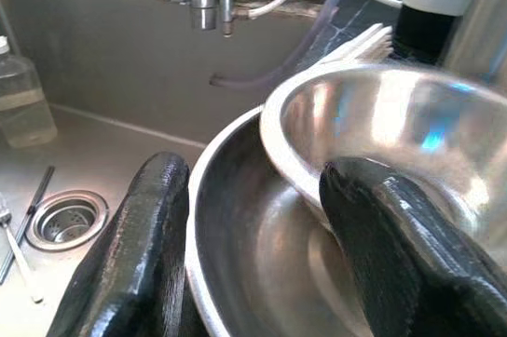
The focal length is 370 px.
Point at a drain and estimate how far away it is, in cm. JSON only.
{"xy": [68, 218], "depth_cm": 48.3}
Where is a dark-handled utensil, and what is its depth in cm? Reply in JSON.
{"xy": [6, 265], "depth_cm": 42.5}
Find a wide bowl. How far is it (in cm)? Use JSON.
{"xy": [429, 123], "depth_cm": 16.5}
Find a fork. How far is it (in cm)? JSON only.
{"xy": [0, 213], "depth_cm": 48.2}
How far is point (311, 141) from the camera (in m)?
0.167
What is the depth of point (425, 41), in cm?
27.9
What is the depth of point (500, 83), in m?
0.174
